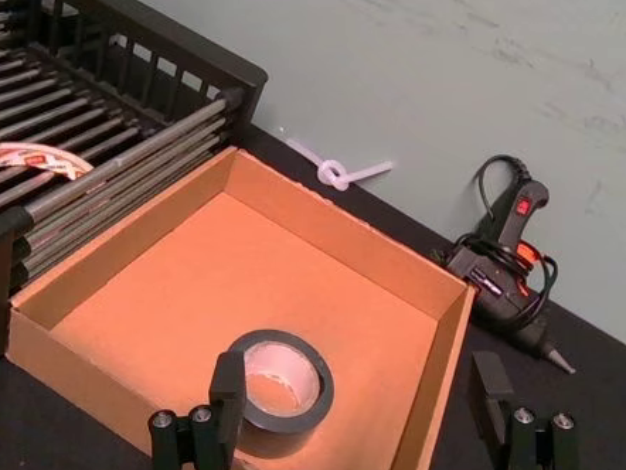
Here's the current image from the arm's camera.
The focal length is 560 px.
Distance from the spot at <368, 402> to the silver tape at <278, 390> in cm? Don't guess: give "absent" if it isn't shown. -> Approx. 5.5 centimeters.
